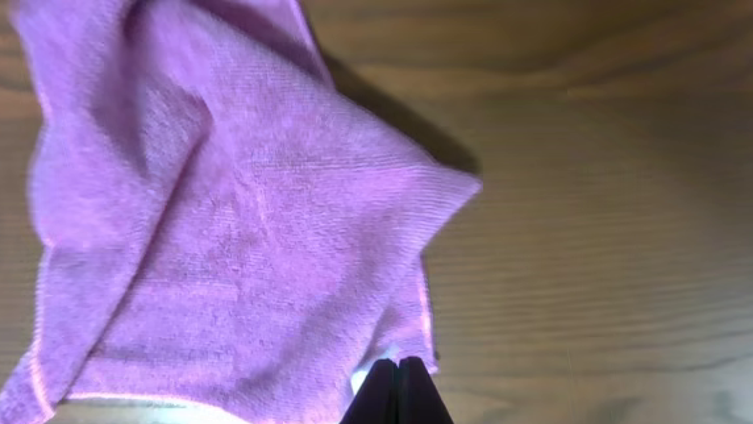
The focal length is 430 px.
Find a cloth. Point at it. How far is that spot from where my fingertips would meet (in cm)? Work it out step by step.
Where the fingertips would meet: pixel (394, 391), depth ≈ 9.5 cm
Cloth: pixel (242, 210), depth ≈ 23.0 cm
Forward = object depth - fingertip depth = 23.0 - 9.5 = 13.5 cm
Right of the fingertips ≈ -8.2 cm
Down from the fingertips ≈ -4.8 cm
Straight-line distance = √(forward² + right² + down²) = √(13.5² + (-8.2)² + (-4.8)²) = 16.5 cm
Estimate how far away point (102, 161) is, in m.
0.197
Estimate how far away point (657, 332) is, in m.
0.256
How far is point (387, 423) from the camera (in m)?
0.067
